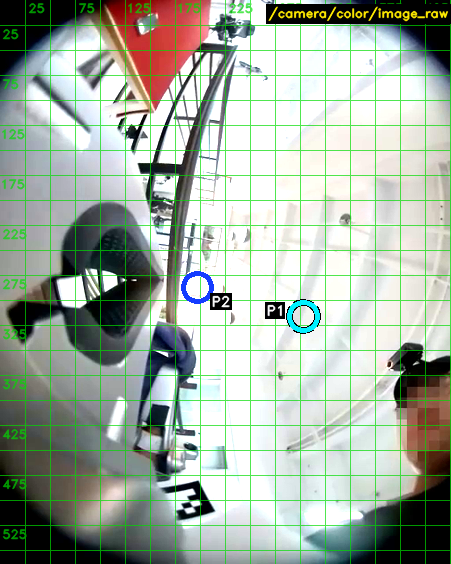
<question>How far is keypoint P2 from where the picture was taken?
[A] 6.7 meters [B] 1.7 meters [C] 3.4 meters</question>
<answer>[A]</answer>
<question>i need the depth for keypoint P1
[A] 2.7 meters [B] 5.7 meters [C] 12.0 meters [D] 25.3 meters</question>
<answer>[A]</answer>
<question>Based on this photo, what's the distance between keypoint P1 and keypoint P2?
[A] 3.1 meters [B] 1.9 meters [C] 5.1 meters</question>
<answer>[C]</answer>
